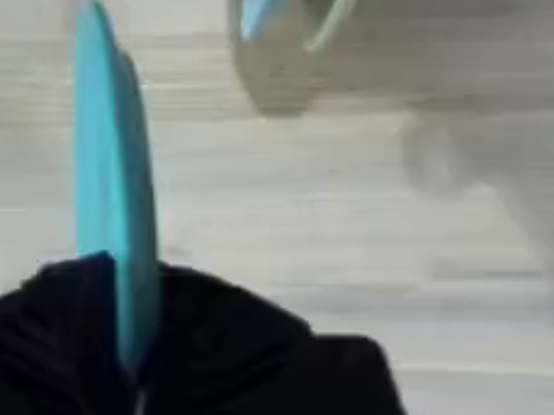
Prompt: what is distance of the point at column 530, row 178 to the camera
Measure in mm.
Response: About 453 millimeters

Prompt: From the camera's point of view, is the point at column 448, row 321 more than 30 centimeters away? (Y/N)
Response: Y

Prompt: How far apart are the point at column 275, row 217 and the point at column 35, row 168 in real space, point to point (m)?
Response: About 0.132 meters

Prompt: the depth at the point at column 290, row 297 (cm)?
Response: About 48.9 centimeters

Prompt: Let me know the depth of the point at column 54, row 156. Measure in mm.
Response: About 466 millimeters

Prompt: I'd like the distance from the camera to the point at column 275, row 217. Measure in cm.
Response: About 47.1 centimeters

